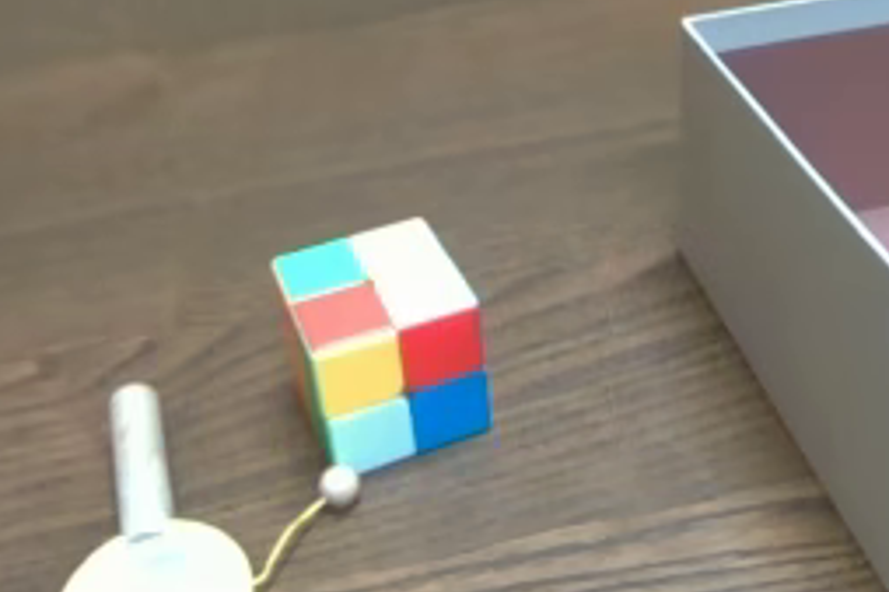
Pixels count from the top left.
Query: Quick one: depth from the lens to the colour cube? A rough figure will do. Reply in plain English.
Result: Maybe 32 centimeters.
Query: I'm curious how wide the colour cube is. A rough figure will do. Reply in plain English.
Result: Close to 5 centimeters.
